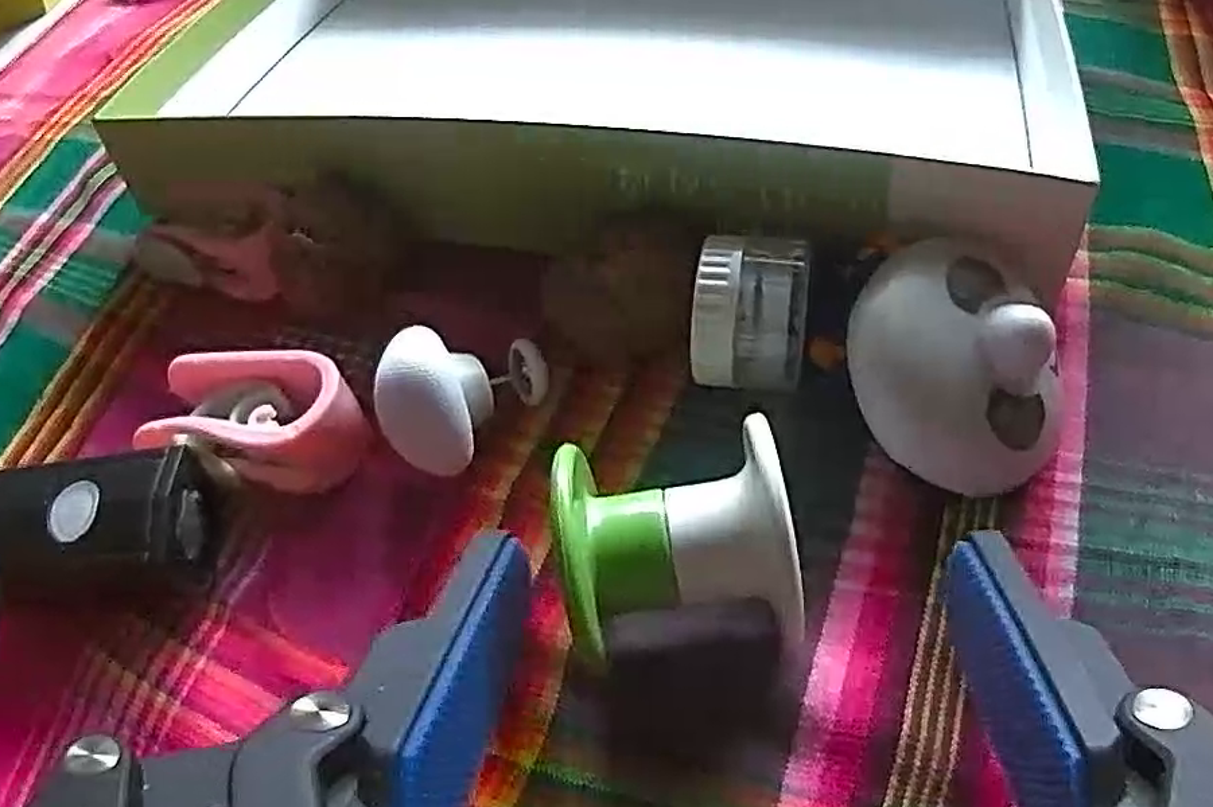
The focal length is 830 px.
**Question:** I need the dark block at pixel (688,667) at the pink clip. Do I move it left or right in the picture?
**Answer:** Left

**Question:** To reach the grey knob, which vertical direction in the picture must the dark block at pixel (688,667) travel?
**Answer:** Up

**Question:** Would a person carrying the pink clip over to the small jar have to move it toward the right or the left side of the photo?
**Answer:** Right

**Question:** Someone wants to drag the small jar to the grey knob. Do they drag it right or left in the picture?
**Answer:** Left

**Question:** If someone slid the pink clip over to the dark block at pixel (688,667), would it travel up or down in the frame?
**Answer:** Down

